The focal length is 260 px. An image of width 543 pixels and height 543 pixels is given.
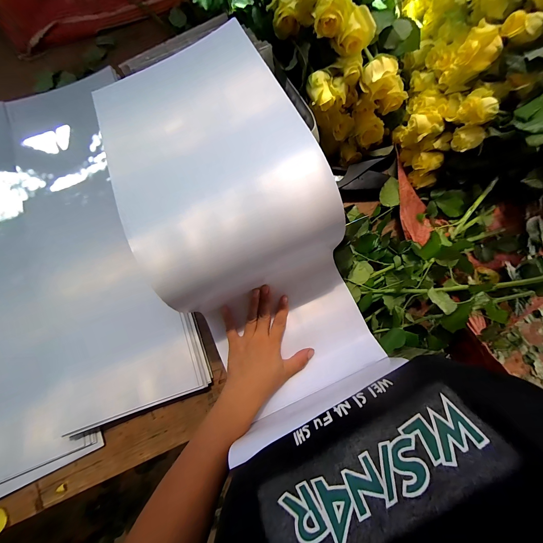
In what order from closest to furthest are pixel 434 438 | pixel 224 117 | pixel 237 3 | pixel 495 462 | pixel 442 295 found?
pixel 495 462
pixel 434 438
pixel 224 117
pixel 442 295
pixel 237 3

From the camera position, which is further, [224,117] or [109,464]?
[109,464]

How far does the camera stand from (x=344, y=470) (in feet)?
0.655

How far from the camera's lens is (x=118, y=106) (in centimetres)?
30.9

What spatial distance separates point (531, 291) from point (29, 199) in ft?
2.690

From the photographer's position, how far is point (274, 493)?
0.640 ft

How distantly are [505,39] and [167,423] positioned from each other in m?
0.722

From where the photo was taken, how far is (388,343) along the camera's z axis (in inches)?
13.87

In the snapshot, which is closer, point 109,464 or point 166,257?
point 166,257

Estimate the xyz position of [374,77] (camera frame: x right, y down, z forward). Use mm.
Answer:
(138, -260, 347)

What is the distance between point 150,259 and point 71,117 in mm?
427

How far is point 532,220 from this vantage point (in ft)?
1.476

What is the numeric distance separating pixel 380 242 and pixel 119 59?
610mm

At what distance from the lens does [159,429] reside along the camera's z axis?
1.359ft

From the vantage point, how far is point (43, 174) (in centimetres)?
45.0

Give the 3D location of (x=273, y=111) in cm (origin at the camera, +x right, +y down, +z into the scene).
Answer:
(0.2, -17.5, 28.3)

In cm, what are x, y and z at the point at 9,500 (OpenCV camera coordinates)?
(-41.3, 36.1, 40.9)

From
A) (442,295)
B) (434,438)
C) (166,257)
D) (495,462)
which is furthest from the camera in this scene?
(442,295)

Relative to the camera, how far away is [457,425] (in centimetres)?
18.6

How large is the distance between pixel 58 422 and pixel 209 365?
10.23 inches

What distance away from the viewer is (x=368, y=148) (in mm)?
471

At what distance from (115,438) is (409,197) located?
62.8 cm
